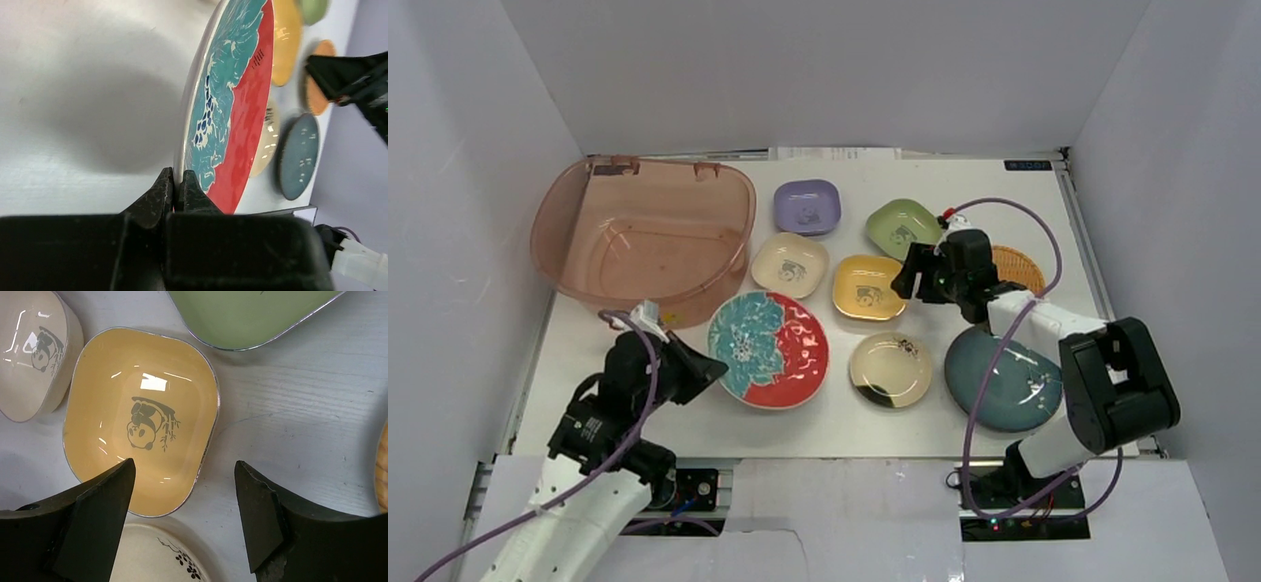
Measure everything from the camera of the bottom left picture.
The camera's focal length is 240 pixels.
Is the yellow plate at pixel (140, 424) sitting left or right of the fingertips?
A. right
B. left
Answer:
B
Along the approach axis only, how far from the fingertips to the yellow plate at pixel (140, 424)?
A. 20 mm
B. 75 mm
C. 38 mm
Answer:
B
